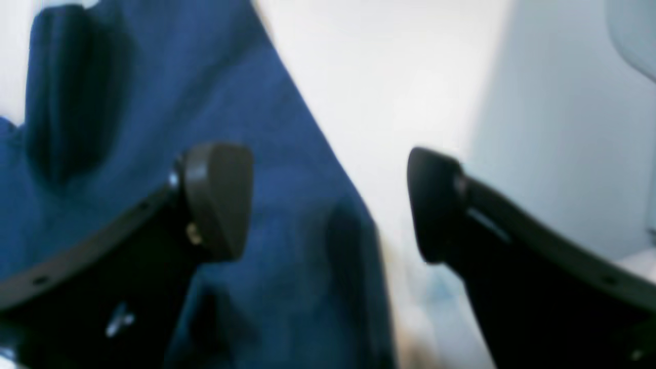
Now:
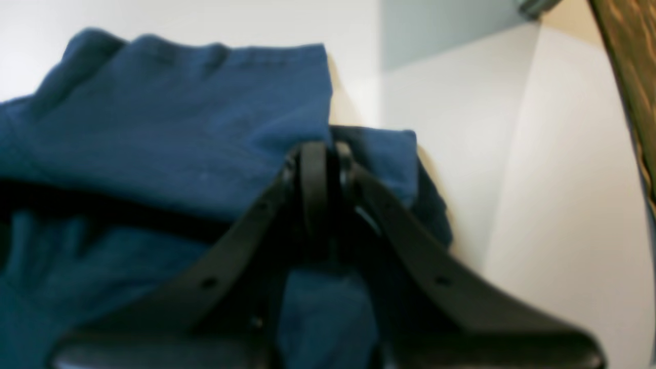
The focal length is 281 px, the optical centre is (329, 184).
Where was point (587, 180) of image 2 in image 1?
out of view
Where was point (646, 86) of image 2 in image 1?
out of view
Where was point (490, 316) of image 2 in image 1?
on the gripper
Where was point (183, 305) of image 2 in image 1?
on the gripper
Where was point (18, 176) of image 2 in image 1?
out of view
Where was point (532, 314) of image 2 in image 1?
on the gripper
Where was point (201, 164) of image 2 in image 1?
out of view
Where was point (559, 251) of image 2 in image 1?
out of view
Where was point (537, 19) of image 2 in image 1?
out of view
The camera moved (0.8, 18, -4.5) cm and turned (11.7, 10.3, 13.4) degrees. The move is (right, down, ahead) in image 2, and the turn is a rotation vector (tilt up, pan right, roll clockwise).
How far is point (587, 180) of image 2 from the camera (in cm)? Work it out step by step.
Same point in image 1: out of view, so can't triangulate
Depth by eye ~ 21.9 cm
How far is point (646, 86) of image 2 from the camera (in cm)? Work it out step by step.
Same point in image 1: out of view, so can't triangulate
Depth by eye ~ 26.0 cm
